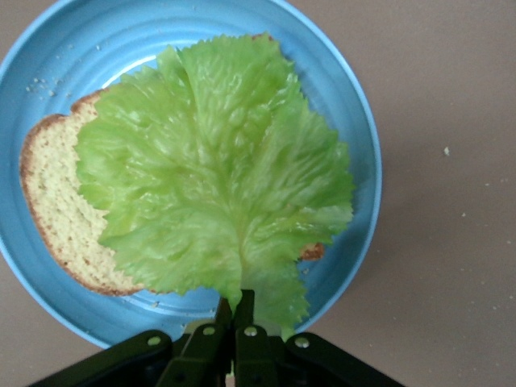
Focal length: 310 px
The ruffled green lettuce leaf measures 5.2 in across.
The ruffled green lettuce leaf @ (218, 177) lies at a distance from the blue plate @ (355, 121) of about 2.9 in.
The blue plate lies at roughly 6.1 in from the camera.
